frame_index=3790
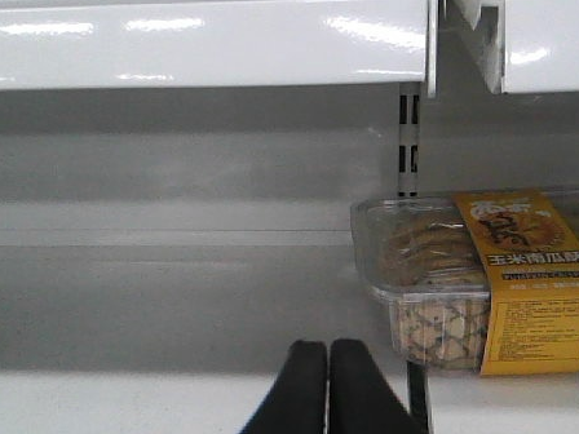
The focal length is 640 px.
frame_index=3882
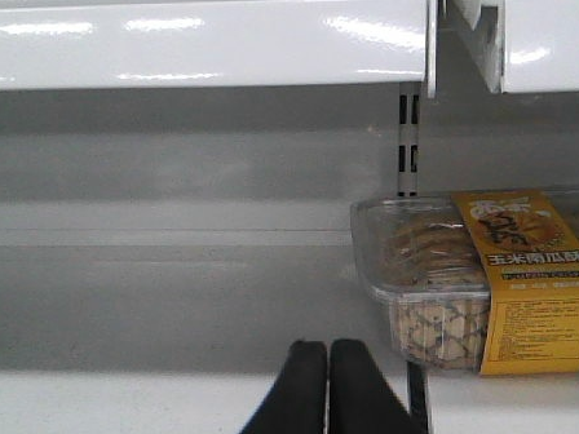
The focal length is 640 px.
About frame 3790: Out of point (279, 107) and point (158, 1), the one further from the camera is point (279, 107).
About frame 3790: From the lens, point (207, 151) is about 0.628 m away.
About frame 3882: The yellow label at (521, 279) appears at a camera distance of 0.401 m.
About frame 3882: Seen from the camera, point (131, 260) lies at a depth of 0.657 m.
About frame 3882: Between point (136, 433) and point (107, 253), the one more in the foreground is point (136, 433).
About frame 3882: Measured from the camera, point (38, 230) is 0.695 m away.
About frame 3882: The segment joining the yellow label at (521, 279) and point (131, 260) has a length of 0.401 m.
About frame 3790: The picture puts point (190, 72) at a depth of 0.226 m.
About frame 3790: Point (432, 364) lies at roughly 0.452 m from the camera.
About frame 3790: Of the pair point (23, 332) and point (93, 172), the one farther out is point (93, 172).
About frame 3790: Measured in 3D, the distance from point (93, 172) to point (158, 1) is 0.461 m.
